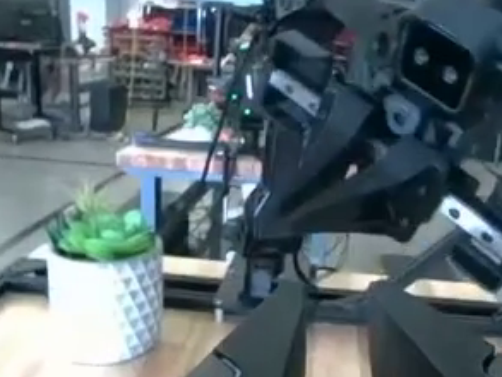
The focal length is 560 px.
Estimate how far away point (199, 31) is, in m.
5.75
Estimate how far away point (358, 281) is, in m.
0.86
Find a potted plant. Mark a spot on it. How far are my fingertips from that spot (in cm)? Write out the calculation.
Where the fingertips would meet: at (346, 310), depth ≈ 11.0 cm
Potted plant: at (107, 245), depth ≈ 60.4 cm
Forward = object depth - fingertip depth = 60.4 - 11.0 = 49.4 cm
Right of the fingertips ≈ -21.4 cm
Down from the fingertips ≈ 1.6 cm
Distance = √(forward² + right² + down²) = √(49.4² + (-21.4)² + 1.6²) = 53.9 cm
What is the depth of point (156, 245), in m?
0.65
